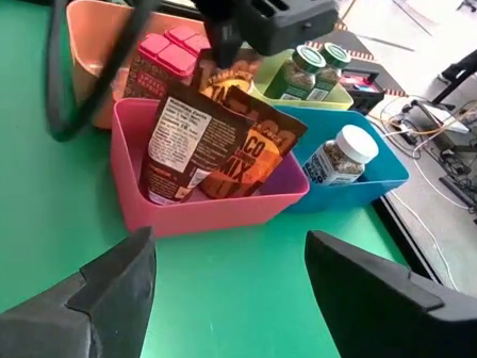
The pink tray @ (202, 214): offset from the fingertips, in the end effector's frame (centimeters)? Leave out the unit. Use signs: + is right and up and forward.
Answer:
[-1.1, -8.0, 18.6]
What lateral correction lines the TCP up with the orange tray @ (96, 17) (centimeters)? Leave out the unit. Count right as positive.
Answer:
-13.7
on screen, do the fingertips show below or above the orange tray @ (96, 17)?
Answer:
below
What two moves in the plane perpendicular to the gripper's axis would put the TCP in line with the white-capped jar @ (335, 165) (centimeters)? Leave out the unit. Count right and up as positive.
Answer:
[13.3, -5.7]
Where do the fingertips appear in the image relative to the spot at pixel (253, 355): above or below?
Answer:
above
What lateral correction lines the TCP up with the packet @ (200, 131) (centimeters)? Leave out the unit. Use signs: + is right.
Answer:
-1.3
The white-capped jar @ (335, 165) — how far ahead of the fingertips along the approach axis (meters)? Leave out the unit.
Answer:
0.260
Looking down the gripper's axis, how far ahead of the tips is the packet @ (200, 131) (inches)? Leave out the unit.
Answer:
8.0
